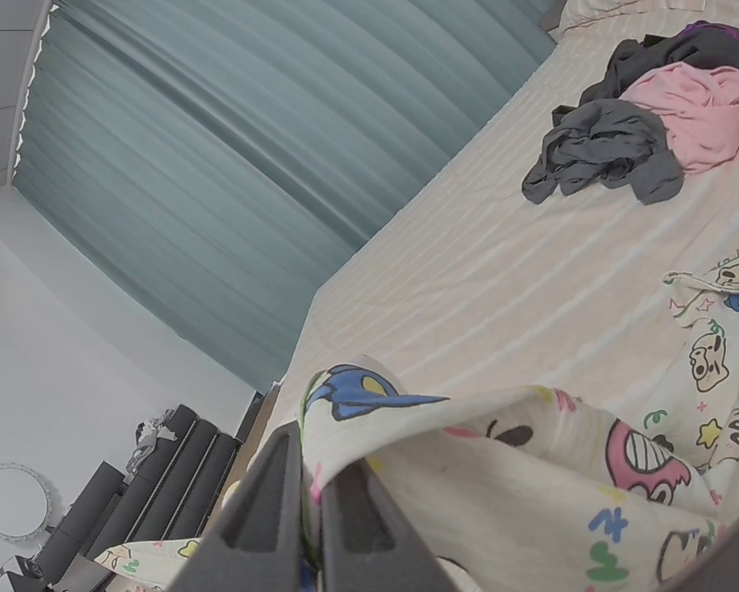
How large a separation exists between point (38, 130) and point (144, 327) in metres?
1.744

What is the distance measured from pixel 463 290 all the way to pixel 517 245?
0.130 m

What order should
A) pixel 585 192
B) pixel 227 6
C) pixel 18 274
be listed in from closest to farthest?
pixel 585 192, pixel 227 6, pixel 18 274

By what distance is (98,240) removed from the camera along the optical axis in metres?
1.877

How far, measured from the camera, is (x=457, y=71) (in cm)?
127.8

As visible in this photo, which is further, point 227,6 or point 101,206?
point 101,206

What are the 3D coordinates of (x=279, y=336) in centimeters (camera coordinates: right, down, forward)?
(-62.3, 28.9, 222.5)

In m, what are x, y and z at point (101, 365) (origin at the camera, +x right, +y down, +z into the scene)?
(-1.950, 0.586, 1.901)

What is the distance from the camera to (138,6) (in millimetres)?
1029

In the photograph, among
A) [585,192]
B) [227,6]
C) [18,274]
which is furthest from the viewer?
[18,274]

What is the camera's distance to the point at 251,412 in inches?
95.80

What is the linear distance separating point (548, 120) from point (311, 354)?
979mm

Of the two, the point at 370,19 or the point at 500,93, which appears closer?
the point at 370,19

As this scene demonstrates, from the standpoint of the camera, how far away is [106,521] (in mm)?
1274

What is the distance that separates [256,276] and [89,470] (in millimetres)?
1783

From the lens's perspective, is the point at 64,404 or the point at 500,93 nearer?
the point at 500,93

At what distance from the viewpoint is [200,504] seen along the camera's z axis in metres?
1.720

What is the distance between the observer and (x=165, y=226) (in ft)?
5.870

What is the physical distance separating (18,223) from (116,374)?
1483 mm

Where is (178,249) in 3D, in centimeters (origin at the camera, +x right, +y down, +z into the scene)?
(-124.3, -28.7, 188.4)

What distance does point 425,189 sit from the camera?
49.56 inches

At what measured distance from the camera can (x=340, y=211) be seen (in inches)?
66.02

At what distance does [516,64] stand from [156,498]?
301.0 cm
